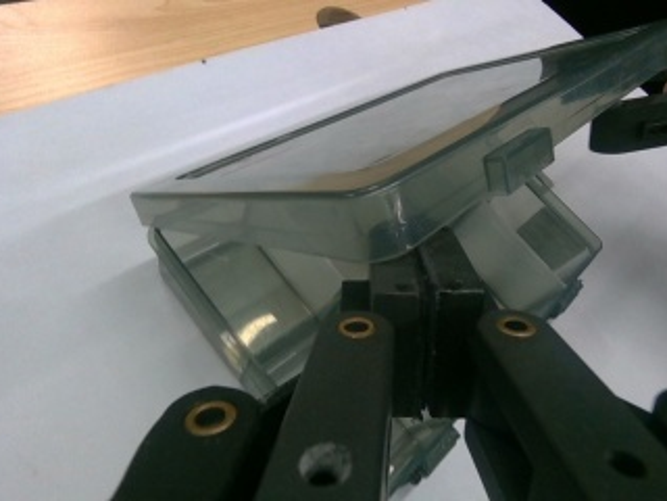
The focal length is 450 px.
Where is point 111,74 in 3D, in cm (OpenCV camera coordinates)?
(-13.5, -10.8, 28.3)

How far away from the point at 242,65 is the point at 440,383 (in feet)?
0.861

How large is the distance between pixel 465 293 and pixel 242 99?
9.25 inches

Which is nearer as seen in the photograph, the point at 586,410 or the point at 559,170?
the point at 586,410

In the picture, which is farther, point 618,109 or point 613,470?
point 618,109

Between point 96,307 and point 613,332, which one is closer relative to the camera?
point 96,307

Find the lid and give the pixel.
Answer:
(378, 157)

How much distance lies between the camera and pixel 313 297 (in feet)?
0.717

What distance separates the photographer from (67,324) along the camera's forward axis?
18.7 cm

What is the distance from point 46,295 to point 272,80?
0.179 meters

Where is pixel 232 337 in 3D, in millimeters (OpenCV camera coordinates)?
(-35, 31, 162)

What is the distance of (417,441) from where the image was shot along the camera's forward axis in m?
0.171

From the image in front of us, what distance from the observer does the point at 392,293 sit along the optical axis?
7.7 cm

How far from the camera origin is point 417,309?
0.253 ft

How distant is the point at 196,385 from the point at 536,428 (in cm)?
16.2

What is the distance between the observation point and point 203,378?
0.191 meters

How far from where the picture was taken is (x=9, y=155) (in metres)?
0.215

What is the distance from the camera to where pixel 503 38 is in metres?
0.406
